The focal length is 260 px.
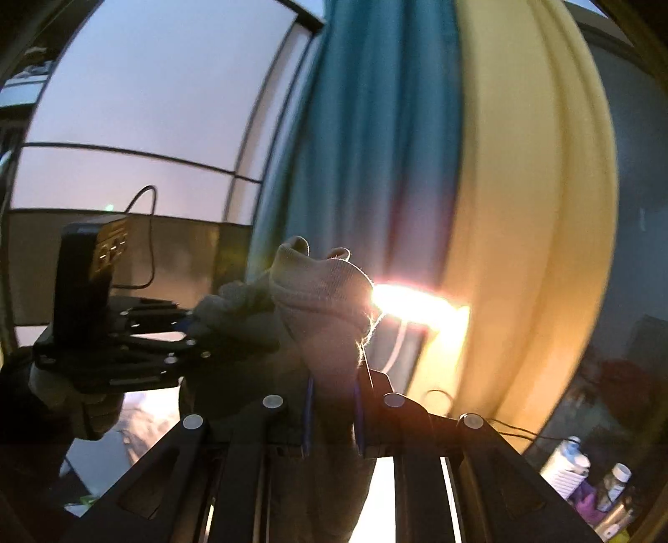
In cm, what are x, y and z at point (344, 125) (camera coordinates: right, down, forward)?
(3.2, -45.0, 62.3)

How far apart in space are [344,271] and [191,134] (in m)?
0.559

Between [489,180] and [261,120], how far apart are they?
573 mm

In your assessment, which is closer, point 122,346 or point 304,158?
point 122,346

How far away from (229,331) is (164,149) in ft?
1.629

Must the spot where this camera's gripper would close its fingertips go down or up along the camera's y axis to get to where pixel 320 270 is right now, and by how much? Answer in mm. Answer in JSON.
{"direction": "up", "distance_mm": 43}

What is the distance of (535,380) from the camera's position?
373 millimetres

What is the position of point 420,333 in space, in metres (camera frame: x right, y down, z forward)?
(0.192, 0.105, 0.537)

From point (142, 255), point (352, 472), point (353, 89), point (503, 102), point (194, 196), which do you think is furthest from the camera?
point (353, 89)

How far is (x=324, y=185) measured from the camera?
68.3cm

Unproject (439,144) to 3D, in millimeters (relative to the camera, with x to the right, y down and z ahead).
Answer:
(214, -283, 430)

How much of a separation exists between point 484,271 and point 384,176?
0.292 meters

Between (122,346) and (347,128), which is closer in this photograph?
(122,346)

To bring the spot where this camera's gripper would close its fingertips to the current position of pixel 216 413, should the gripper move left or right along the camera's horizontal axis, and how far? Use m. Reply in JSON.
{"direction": "left", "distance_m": 0.066}

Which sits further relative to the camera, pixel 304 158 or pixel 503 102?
pixel 304 158

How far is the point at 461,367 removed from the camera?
18.20 inches

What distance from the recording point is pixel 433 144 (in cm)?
43.3

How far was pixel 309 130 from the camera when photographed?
648mm

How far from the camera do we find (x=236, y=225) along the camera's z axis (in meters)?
0.638

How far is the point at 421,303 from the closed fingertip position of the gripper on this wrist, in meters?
0.393

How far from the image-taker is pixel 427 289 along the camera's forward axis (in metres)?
0.501

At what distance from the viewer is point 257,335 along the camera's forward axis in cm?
13.1

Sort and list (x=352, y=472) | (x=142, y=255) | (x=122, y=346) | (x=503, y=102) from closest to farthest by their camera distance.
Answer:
(x=352, y=472)
(x=122, y=346)
(x=503, y=102)
(x=142, y=255)

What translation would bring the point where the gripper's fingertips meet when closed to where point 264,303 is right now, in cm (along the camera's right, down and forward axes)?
(-3.8, -2.7, 0.8)

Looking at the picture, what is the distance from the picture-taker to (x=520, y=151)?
330 mm

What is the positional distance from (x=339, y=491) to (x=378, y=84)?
0.713m

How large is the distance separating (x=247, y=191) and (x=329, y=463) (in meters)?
0.678
